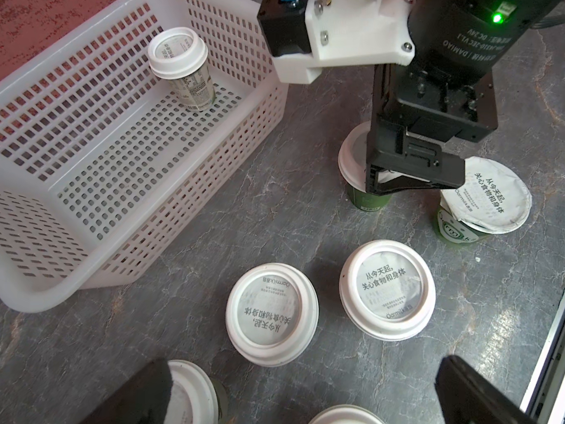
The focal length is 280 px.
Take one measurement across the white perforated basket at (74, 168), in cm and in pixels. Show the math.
Actual span ≈ 25.8 cm
Edges: (50, 47), (180, 230)
Span in the image = √((180 - 50)² + (230 - 47)²) = 224 px
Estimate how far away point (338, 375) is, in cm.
25.5
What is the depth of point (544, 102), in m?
0.361
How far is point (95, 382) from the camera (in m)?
0.270
